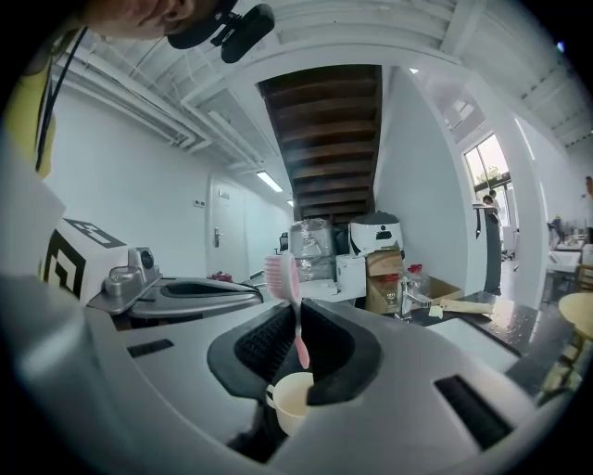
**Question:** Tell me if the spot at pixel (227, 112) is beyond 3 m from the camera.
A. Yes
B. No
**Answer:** B

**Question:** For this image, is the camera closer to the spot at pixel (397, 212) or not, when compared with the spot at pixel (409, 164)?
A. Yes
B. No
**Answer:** B

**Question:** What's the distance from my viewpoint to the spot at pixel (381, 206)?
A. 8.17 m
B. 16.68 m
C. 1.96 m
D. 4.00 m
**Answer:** C

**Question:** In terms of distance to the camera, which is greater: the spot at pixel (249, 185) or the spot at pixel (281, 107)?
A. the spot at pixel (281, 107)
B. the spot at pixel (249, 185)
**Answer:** B

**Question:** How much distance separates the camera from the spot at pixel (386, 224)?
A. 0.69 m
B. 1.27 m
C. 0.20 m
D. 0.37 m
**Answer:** B

